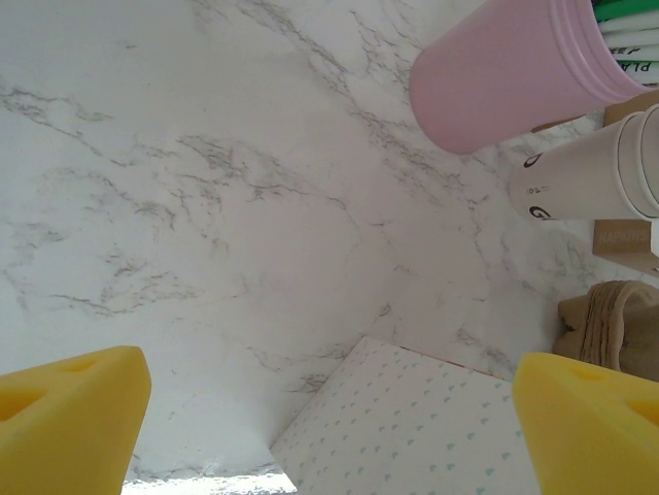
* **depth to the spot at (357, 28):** 33.7 cm
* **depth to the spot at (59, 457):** 6.6 cm
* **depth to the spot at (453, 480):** 16.3 cm
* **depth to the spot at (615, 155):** 30.0 cm
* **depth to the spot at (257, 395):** 28.5 cm
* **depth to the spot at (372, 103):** 33.9 cm
